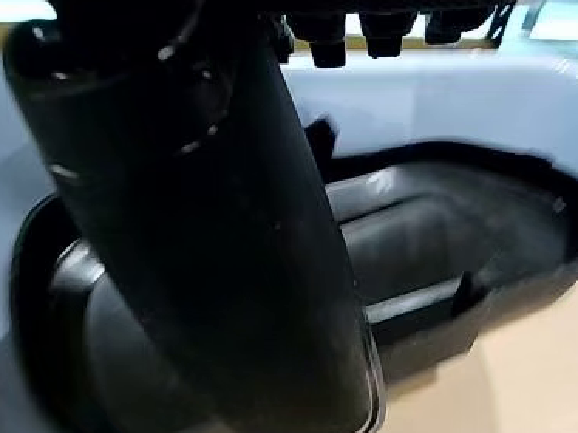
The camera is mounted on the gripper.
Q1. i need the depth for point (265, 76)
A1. 66 millimetres

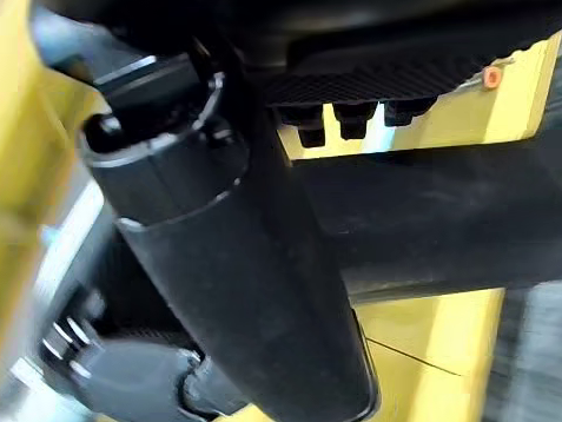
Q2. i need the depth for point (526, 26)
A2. 50 millimetres

